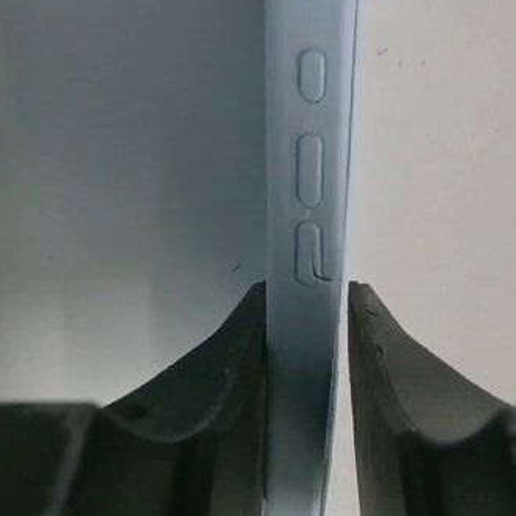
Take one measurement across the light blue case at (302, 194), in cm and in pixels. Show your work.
True size ~ 1.3 cm
Edge pixels: (269, 193), (346, 196)
Size in pixels = sqrt((346 - 269)**2 + (196 - 193)**2) = 77 px
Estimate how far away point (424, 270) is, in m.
0.223
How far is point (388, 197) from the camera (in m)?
0.198
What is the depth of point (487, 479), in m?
0.035
